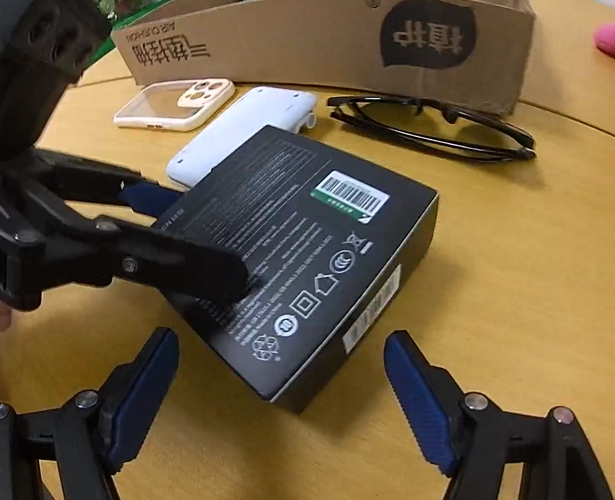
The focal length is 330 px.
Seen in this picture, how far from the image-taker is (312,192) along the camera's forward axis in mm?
136

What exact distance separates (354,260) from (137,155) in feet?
0.799

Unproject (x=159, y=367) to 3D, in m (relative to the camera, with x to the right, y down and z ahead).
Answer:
(-0.044, 0.036, 0.089)

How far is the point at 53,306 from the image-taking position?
18.5 cm

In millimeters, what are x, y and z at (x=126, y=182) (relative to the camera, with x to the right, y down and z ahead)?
(-97, -36, 158)

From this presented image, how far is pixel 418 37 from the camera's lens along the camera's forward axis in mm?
177

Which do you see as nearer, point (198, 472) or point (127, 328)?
point (198, 472)

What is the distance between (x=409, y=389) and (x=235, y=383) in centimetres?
8.1

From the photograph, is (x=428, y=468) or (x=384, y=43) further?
(x=384, y=43)

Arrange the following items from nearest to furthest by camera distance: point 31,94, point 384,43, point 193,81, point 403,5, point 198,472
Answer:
point 31,94 < point 198,472 < point 403,5 < point 384,43 < point 193,81

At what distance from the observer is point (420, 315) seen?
5.55 inches

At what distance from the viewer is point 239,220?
0.443 feet

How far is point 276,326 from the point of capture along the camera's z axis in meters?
0.108

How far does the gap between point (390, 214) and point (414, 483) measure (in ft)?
0.351

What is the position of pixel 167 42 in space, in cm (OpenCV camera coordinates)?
(-14.4, -22.0, 27.8)

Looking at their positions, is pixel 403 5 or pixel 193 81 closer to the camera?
pixel 403 5

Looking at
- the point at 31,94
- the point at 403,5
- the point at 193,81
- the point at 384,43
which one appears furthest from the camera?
the point at 193,81

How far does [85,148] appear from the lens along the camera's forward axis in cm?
31.1

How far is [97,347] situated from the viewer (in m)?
0.161

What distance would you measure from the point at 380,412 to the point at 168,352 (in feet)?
0.278

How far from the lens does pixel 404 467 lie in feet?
0.348

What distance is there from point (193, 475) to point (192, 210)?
12.1 cm

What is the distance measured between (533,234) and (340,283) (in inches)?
4.68
